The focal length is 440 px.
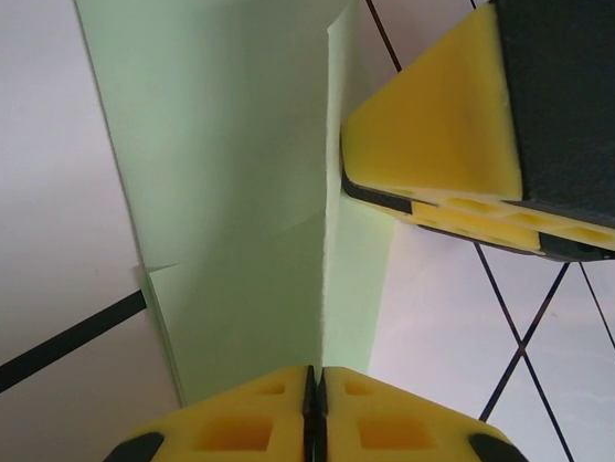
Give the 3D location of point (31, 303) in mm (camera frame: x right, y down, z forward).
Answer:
(-50, 13, 79)

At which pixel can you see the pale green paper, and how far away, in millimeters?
(224,125), 117 millimeters

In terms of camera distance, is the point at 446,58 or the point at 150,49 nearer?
the point at 446,58

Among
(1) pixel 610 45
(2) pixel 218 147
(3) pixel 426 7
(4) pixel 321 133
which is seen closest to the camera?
(1) pixel 610 45

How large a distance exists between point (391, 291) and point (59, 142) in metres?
0.10

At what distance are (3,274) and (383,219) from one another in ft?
0.35

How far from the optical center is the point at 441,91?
0.261 feet

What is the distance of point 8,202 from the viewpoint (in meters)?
0.08

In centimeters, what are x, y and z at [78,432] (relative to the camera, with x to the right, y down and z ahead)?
(-4.2, 3.7, 8.0)

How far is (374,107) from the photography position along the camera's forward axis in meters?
0.09

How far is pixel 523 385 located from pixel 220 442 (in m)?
0.16

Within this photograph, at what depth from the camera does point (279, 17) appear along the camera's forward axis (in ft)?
0.46

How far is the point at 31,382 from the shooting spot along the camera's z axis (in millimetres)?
77

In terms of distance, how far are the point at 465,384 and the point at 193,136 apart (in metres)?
0.13

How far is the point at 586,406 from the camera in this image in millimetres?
219

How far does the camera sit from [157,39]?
107 mm

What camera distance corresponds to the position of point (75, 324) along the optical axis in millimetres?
83

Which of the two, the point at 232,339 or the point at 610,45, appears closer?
the point at 610,45
